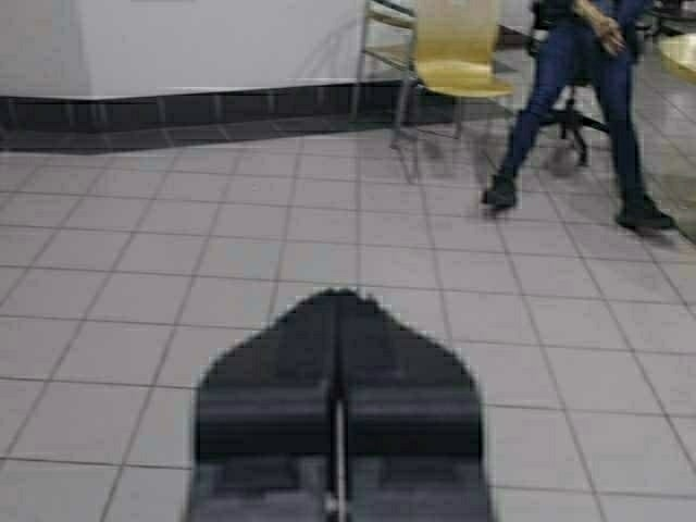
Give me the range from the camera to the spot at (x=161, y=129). about 3.37 meters
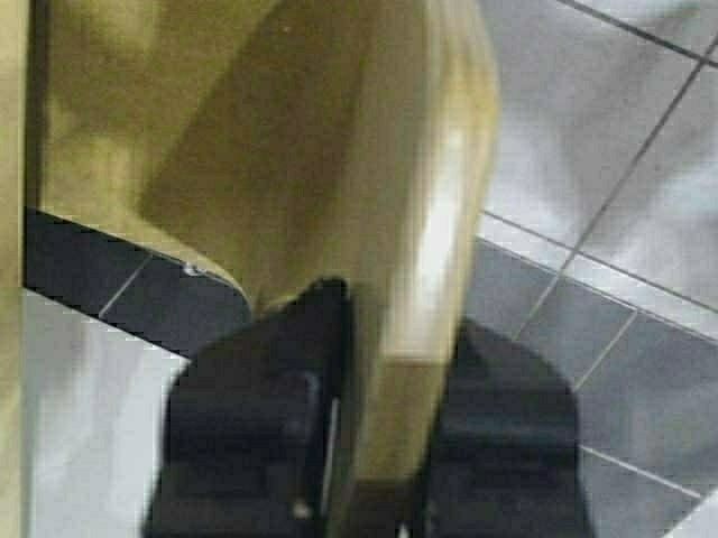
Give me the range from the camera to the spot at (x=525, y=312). about 1.00 meters
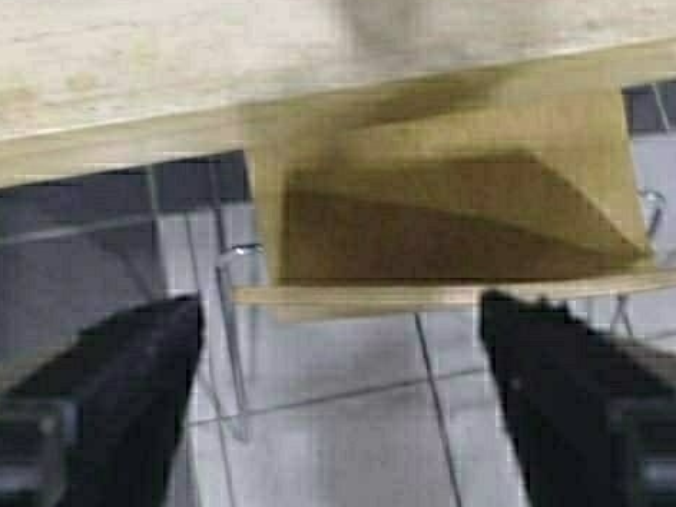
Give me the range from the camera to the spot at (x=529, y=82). about 0.61 meters
